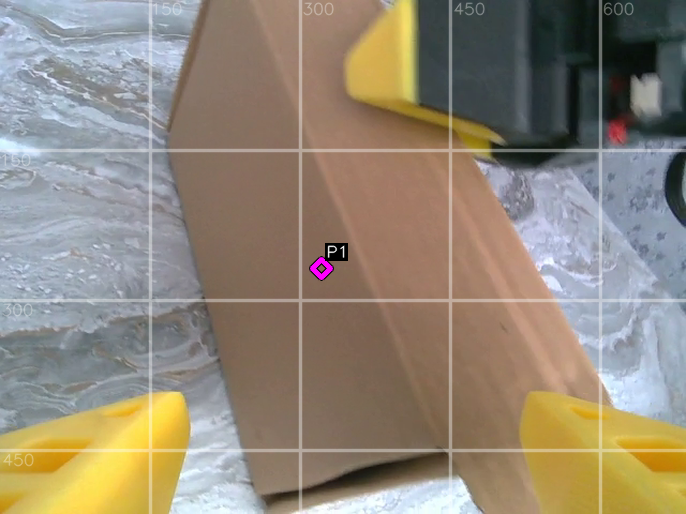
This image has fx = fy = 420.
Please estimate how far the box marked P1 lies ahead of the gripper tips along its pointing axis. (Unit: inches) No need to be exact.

It's 3 inches.

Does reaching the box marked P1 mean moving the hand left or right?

For the box marked P1, it's left.

